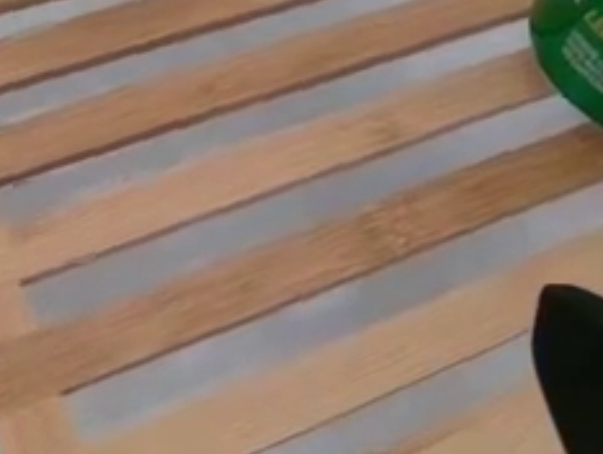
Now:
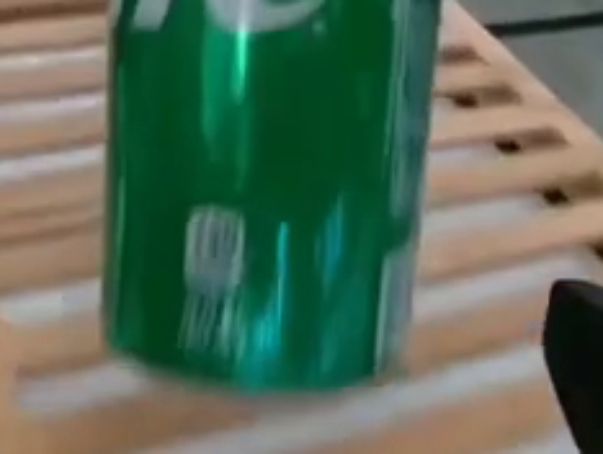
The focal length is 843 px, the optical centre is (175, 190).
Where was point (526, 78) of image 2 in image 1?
out of view
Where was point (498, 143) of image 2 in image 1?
out of view
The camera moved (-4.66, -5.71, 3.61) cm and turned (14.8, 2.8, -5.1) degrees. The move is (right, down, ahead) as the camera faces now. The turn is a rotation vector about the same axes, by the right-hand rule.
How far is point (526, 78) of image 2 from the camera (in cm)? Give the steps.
In image 1: out of view, so can't triangulate
Depth by eye ≈ 34.6 cm
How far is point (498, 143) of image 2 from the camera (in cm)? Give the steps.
In image 1: out of view, so can't triangulate
Depth by eye ≈ 32.1 cm
